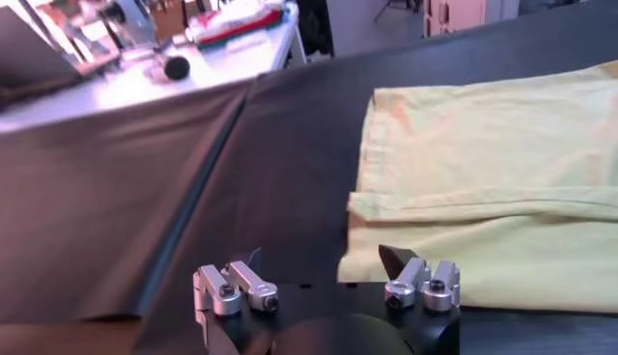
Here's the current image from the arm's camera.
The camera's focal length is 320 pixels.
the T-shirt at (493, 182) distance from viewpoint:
0.30 m
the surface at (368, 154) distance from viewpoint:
0.39 m
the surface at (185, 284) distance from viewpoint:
0.31 m
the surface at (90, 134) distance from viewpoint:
0.67 m
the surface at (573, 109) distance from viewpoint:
0.35 m
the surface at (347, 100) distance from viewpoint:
0.50 m
